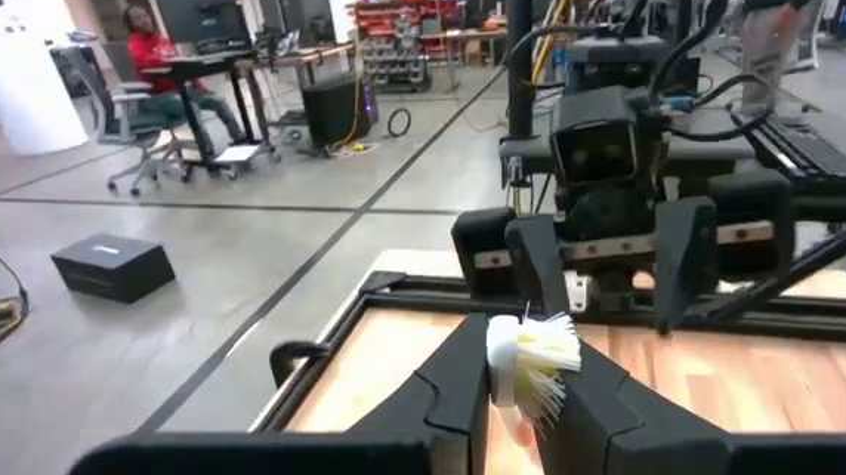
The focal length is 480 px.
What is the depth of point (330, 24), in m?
5.25
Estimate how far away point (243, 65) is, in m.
3.84
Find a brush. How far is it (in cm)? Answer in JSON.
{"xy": [533, 347], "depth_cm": 8.9}
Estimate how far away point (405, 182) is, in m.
3.62
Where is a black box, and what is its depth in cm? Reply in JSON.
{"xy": [114, 268], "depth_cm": 234.4}
